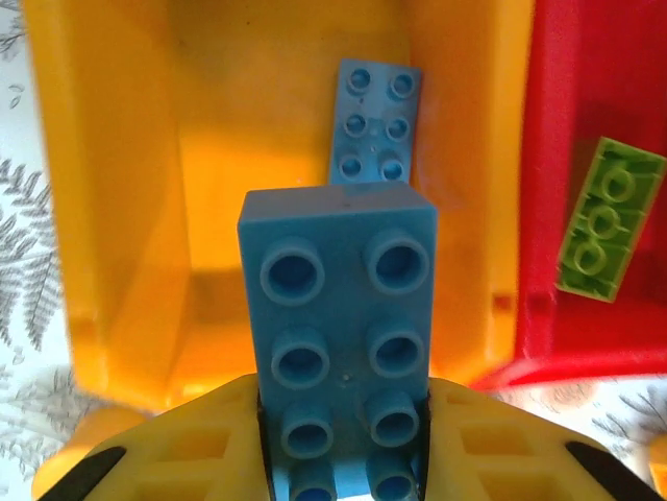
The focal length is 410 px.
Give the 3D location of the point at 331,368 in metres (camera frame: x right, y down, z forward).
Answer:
(-0.001, 0.021, 0.073)

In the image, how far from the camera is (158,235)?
0.142 metres

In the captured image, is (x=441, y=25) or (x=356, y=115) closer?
(x=441, y=25)

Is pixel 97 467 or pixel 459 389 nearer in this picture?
pixel 97 467

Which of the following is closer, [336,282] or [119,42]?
[336,282]

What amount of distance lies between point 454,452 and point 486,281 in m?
0.058

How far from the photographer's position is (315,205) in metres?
0.067

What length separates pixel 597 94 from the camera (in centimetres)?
17.8

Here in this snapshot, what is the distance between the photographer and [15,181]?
0.550 ft

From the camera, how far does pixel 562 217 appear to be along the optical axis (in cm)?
10.8

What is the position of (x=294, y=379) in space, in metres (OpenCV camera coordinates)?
(-0.007, 0.022, 0.070)

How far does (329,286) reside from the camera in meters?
0.067

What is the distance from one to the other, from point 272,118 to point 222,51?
32 millimetres

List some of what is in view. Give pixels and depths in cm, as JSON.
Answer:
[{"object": "blue brick", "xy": [339, 313], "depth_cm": 6.9}, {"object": "green brick", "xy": [610, 221], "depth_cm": 17.0}]

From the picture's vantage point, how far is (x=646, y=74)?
179 millimetres

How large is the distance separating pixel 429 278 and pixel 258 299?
0.095 feet

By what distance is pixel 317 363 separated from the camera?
0.235ft

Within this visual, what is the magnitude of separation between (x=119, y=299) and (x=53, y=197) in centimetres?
3.1
